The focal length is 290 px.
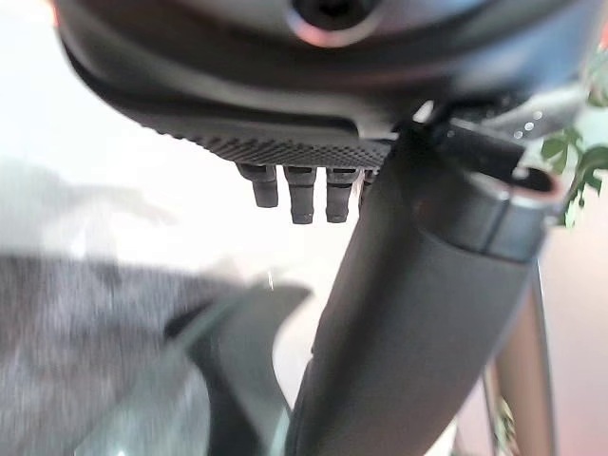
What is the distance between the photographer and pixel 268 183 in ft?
0.51

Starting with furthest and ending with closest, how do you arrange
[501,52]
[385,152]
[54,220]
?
[54,220] → [385,152] → [501,52]

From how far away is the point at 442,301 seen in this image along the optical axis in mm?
55

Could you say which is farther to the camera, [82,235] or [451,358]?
[82,235]

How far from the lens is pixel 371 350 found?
0.210 ft

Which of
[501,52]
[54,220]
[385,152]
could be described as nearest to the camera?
[501,52]

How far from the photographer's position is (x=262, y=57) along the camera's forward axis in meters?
0.05

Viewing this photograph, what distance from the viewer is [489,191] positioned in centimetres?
4.6

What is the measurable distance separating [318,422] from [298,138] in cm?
7.4

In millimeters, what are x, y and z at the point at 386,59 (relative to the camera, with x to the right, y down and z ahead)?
(11, -29, 47)

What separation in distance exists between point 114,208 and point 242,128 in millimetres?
544

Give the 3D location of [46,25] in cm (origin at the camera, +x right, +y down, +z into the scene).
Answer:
(-41.5, -32.2, 42.3)

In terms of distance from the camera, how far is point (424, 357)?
61 mm

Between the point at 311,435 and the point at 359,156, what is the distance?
78 mm

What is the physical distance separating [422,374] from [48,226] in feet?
1.84

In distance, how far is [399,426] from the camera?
68 mm

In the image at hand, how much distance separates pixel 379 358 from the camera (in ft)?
0.21

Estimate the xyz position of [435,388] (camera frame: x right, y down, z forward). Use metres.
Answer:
(0.025, 0.033, 0.063)

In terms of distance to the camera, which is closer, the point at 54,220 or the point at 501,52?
the point at 501,52

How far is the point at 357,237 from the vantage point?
0.225ft

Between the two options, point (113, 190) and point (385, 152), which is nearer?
point (385, 152)

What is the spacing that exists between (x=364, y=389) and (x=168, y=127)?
0.07 m

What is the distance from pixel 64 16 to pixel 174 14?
0.02 m
